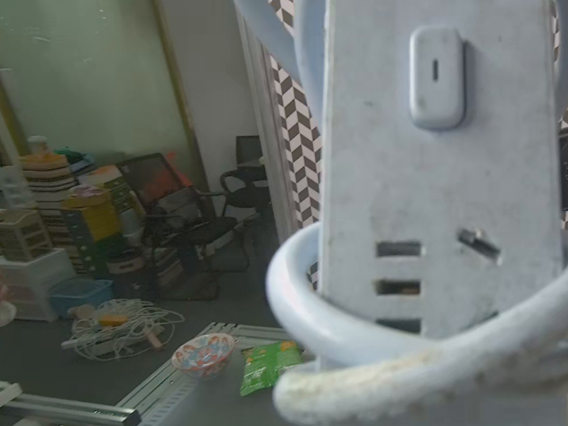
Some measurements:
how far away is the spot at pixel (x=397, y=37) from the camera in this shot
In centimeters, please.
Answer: Close to 7.2 cm.
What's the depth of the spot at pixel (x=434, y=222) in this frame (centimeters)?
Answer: It's about 6.3 cm away.
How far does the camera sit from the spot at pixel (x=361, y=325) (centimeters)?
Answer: Approximately 6.3 cm.
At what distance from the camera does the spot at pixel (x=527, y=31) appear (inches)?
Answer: The spot at pixel (x=527, y=31) sits about 2.6 in away.
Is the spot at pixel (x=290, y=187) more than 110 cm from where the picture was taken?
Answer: No
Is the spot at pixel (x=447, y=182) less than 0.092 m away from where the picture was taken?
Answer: Yes
